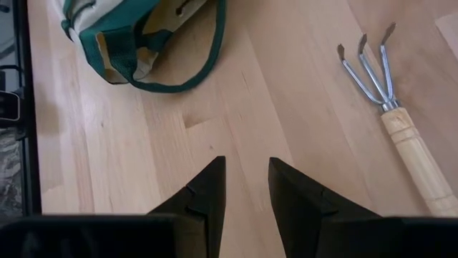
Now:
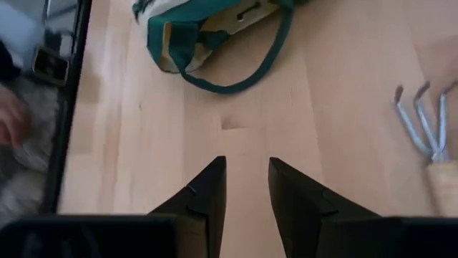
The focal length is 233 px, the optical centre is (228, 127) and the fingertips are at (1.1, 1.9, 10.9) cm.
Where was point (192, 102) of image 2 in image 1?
[152, 107]
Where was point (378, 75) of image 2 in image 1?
[320, 39]
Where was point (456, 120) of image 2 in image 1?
[398, 67]
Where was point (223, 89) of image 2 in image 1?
[179, 88]
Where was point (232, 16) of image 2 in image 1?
[172, 12]
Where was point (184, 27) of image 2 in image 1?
[118, 35]
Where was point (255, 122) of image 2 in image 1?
[216, 114]
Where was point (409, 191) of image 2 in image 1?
[370, 144]
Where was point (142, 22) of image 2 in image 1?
[75, 38]
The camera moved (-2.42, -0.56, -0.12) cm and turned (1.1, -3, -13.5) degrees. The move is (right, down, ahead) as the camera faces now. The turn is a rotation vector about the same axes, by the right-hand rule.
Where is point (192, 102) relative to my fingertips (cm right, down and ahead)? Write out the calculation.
In image 1: (152, 107)
Lens distortion: small
With the camera's turn undone = (152, 107) rotated by (-1.1, 3, 13.5) degrees = (171, 96)
Shift in x = 171 − 192 = -21 px
Pixels from centre = 171 − 228 = -57 px
Depth = (focal length × move right − pixels from centre × move ahead) / shift = (233 × (-2.42) − (-57) × (-0.12)) / (-21) = (-563.86 − 6.84) / (-21) = -570.7 / (-21) = 27.2 cm
Right of the camera = (x − centre x) × depth / focal length = (192 − 228) × 27.2 / 233 = -4.2 cm
Down from the camera = (y − centre y) × depth / focal length = (102 − 127) × 27.2 / 233 = -2.9 cm
From the fingertips = (right, down, depth) − fingertips = (-4.2, -2.9, 27.2) − (1.1, 1.9, 10.9) = (-5.3, -4.8, 16.3) cm
Would the fingertips close on that exact spot? no
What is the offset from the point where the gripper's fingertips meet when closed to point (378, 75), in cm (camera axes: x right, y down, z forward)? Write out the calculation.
In image 1: (320, 39)
Lens distortion: small
With the camera's turn undone = (320, 39) rotated by (-1.1, 3, 13.5) degrees = (352, 68)
Shift in x = 352 − 378 = -26 px
Pixels from centre = 352 − 228 = 124 px
Depth = (focal length × move right − pixels from centre × move ahead) / shift = (233 × (-2.42) − 124 × (-0.12)) / (-26) = (-563.86 − (-14.88)) / (-26) = -548.98 / (-26) = 21.1 cm
Right of the camera ≈ 13.8 cm
Down from the camera ≈ -4.8 cm
From the fingertips = (right, down, depth) − fingertips = (13.8, -4.8, 21.1) − (1.1, 1.9, 10.9) = (12.7, -6.7, 10.2) cm
Would the fingertips close on that exact spot? no
